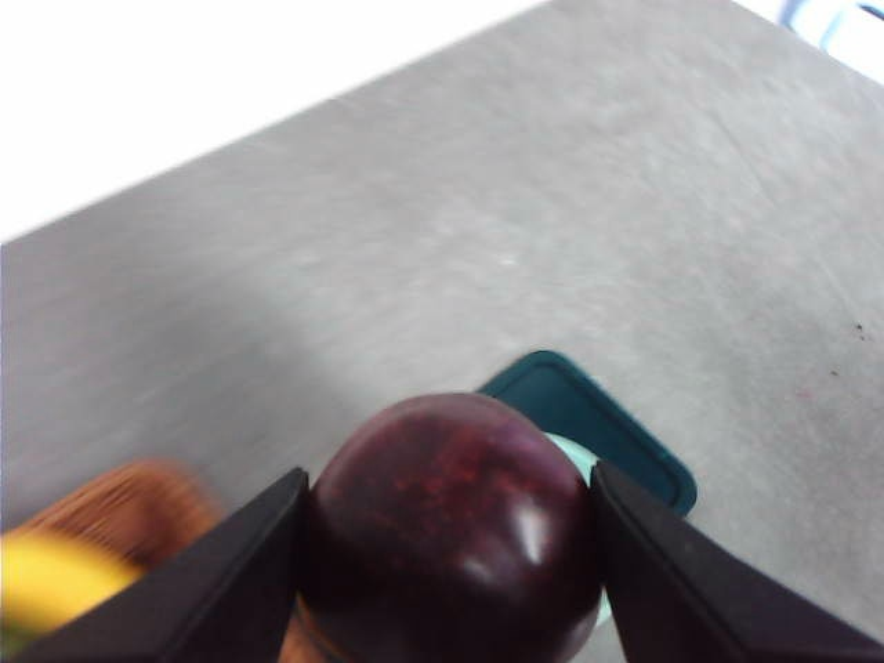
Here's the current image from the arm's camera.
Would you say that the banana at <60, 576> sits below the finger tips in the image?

yes

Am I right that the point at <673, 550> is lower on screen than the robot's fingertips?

yes

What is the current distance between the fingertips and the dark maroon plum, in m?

0.024

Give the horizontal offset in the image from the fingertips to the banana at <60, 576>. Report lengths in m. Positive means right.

-0.204

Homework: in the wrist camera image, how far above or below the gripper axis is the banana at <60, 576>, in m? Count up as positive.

-0.161

